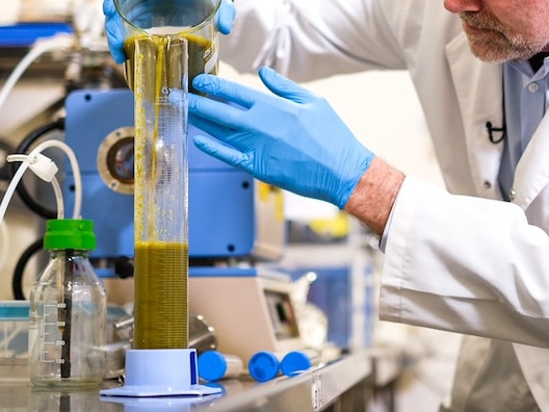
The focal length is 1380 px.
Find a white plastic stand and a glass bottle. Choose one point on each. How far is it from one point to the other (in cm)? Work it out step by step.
White plastic stand: at (160, 376), depth ≈ 144.5 cm
Glass bottle: at (67, 312), depth ≈ 154.6 cm
Offset in the image plane ≈ 13.0 cm
Depth offset = 154.6 - 144.5 = 10.1 cm
Straight-line distance = √(offset in the image plane² + depth offset²) = √(13.0² + 10.1²) = 16.5 cm
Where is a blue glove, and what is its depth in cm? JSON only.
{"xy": [280, 136], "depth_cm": 166.1}
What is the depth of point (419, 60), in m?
2.18
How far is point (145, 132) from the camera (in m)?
1.52
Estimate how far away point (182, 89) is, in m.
1.55
